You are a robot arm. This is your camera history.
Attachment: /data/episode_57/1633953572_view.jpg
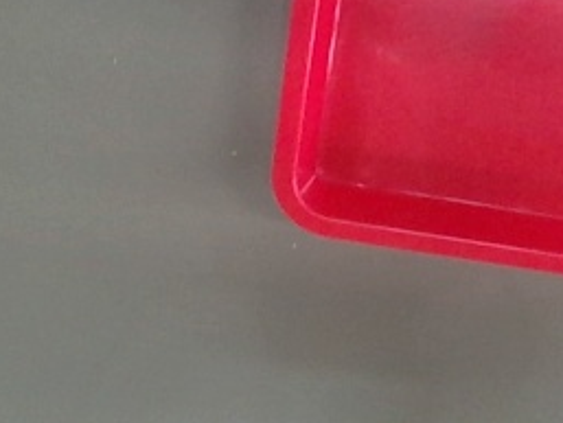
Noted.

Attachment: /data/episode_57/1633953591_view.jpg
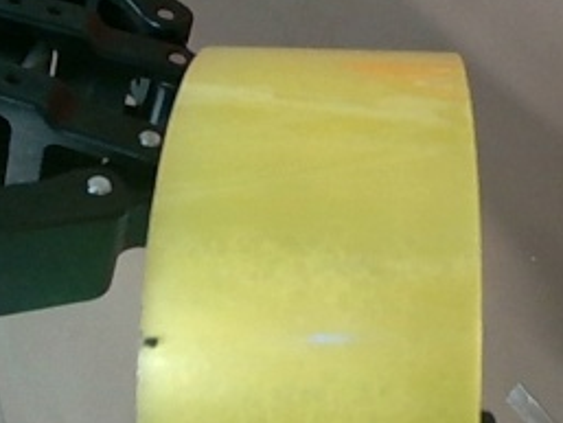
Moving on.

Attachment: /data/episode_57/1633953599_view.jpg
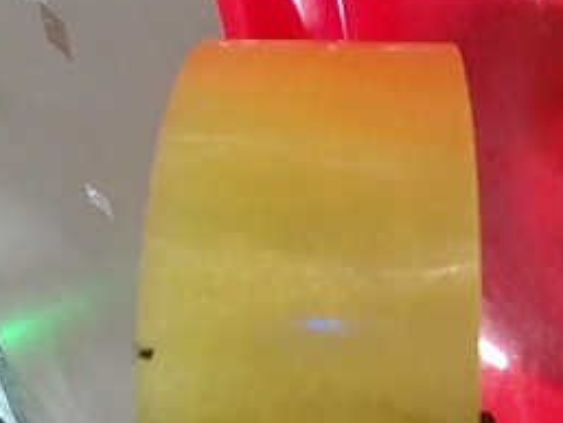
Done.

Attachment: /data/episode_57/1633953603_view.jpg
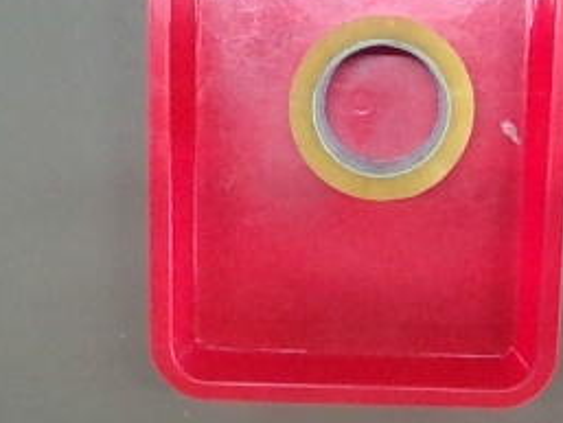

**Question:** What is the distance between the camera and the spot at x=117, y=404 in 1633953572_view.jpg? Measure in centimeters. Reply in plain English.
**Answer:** 61.2cm or so.

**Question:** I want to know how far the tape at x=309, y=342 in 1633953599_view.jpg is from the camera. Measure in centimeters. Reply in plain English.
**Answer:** It's 11.7cm away.

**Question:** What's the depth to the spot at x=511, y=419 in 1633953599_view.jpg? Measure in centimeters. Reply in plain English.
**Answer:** That's 27.0cm.

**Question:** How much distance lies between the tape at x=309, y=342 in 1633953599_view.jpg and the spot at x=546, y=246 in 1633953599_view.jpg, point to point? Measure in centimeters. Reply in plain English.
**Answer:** It's about 12.2cm.

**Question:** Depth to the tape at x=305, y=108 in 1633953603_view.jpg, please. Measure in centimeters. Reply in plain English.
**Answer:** 50.5cm.

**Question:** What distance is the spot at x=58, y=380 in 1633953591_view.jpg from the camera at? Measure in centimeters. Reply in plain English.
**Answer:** Estimated at 76.1cm.

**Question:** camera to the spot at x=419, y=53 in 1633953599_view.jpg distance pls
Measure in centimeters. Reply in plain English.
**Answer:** Its depth is about 14.3cm.

